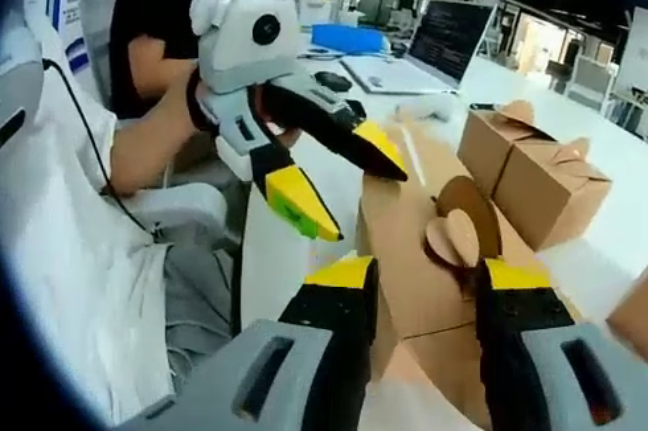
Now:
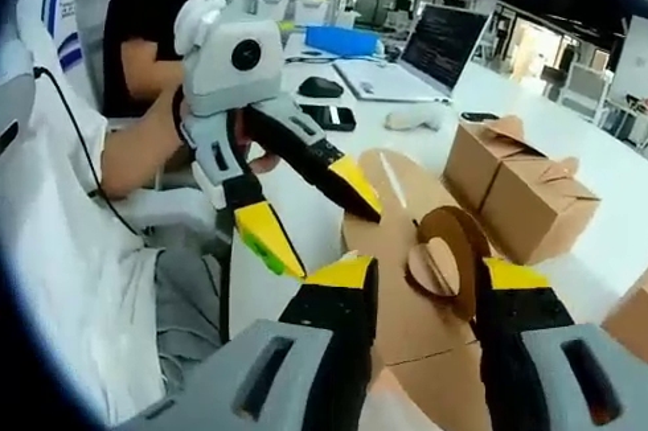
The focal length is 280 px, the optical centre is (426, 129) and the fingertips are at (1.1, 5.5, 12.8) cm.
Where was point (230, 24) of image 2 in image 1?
[249, 0]
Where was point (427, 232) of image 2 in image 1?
[446, 205]
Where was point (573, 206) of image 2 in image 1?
[585, 187]
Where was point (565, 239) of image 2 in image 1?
[578, 222]
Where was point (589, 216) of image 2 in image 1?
[600, 198]
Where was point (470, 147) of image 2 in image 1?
[481, 132]
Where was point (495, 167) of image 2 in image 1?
[507, 150]
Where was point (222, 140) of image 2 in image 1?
[246, 114]
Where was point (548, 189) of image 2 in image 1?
[560, 170]
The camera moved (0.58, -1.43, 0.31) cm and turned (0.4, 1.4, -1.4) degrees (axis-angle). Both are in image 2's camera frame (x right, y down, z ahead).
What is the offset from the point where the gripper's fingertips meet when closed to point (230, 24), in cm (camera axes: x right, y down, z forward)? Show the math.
Same point in image 1: (249, 0)
Lens distortion: too large to triangulate
Depth by eye ≈ 13.4 cm
Right of the camera ≈ -12.3 cm
Down from the camera ≈ -6.6 cm
From the fingertips = (right, down, depth) - fingertips = (-12.3, -6.6, 13.4) - (1.1, 5.5, 12.8) = (-13.4, -12.1, 0.6) cm
Between the fingers? no
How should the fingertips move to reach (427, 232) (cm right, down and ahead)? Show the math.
Same point in image 1: (446, 205)
Lens distortion: small
Corrected for the turn = (446, 205) rotated by (-0.4, -1.4, 1.4) degrees = (437, 207)
Shift in y = 207 - 232 = -25 px
Pixels from centre = 207 - 129 = 78 px
Depth = (focal length · move down - pixels from centre · move ahead) / shift = (280 · (-1.43) - 78 · 0.31) / (-25) = (-400.4 - 24.18) / (-25) = -424.58 / (-25) = 17.0 cm
Right of the camera ≈ 0.1 cm
Down from the camera ≈ 6.5 cm
From the fingertips = (right, down, depth) - fingertips = (0.1, 6.5, 17.0) - (1.1, 5.5, 12.8) = (-1.0, 1.0, 4.2) cm
Between the fingers? no
